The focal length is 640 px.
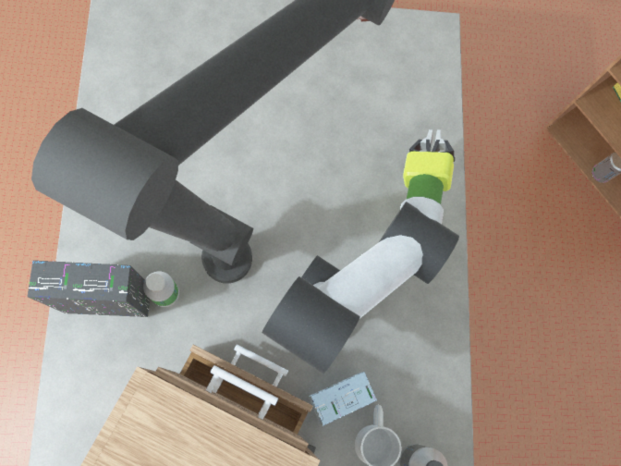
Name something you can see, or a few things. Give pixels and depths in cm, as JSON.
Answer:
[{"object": "bottle", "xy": [161, 288], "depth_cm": 109.9}, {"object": "box", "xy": [89, 288], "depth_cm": 100.8}, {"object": "mug", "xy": [378, 443], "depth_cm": 117.3}]

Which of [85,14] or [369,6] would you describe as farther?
[85,14]

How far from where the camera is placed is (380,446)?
1172 mm

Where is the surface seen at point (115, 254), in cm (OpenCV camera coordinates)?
(-36.9, 4.1, 122.6)

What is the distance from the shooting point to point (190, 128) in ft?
1.695

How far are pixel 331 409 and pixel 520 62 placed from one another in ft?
4.960

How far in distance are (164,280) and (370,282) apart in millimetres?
362

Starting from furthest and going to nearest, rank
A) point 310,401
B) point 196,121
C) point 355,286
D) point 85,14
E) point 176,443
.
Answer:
point 85,14
point 310,401
point 355,286
point 176,443
point 196,121

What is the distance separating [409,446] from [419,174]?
497 millimetres

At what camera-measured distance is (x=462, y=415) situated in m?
1.200

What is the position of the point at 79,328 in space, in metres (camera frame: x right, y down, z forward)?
(-0.424, 0.175, 1.188)

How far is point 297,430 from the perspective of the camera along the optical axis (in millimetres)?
1087

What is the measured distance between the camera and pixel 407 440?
1.182 metres

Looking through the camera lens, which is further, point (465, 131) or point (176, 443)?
point (465, 131)

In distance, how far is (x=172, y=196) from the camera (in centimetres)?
58.2

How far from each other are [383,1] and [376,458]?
0.807 metres

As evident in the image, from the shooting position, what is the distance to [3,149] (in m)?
1.931

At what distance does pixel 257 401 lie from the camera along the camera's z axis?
1.162m
